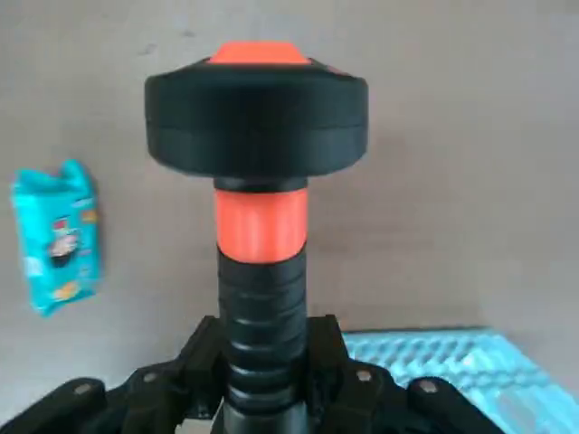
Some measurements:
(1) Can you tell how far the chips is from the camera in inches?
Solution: 11.1
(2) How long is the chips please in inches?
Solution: 4.5
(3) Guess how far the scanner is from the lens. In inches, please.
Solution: 2.8
